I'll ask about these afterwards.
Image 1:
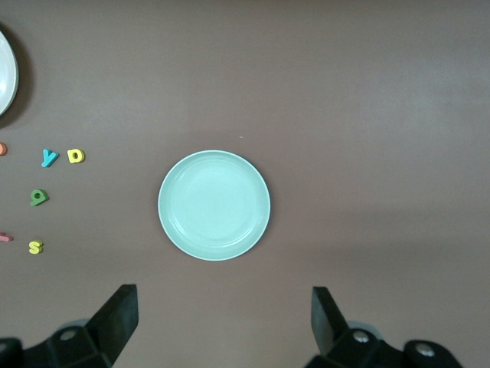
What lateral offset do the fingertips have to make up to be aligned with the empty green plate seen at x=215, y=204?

left 4.3 cm

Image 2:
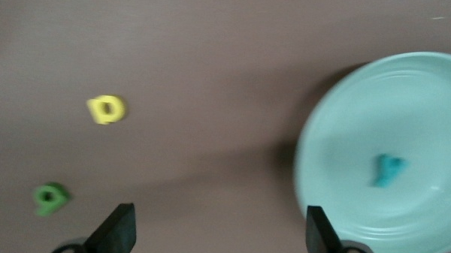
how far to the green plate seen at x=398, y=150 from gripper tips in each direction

right 15.8 cm, up 0.5 cm and forward 10.8 cm

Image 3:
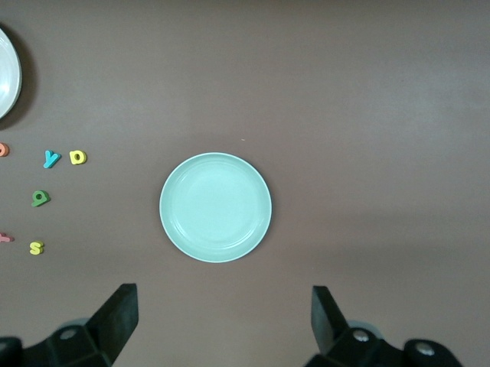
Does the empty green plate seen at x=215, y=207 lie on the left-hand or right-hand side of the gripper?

left

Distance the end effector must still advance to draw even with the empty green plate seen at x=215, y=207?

37.9 cm

